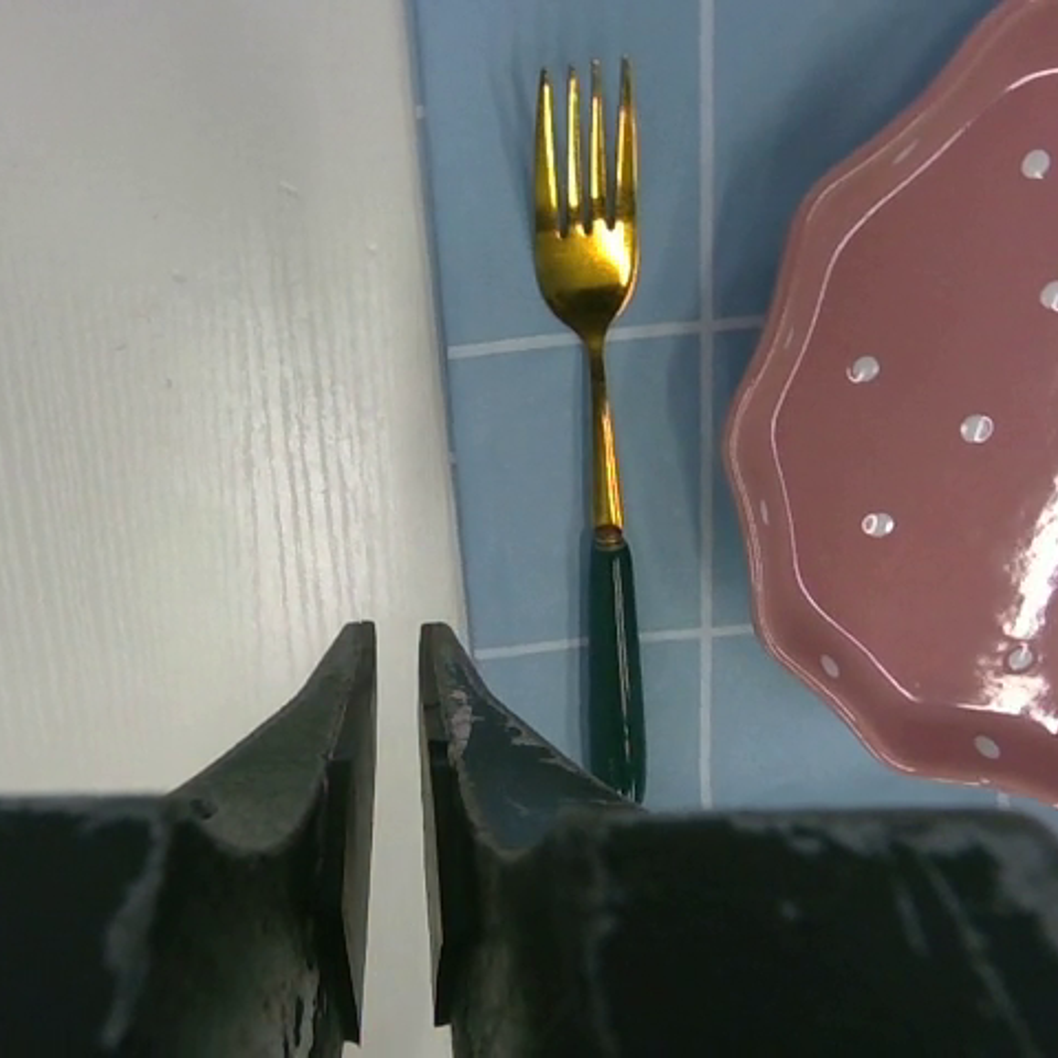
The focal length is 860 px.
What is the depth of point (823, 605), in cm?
21.9
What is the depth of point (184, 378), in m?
0.218
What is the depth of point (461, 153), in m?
0.197
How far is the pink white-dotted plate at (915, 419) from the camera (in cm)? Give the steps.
Actual size ≈ 15.6 cm
Edge pixels: (912, 109), (912, 770)
Size in the image = 770 - 109 = 661 px
Distance = focal length × actual size / size in the image = 860 × 15.6 / 661 = 20.3 cm
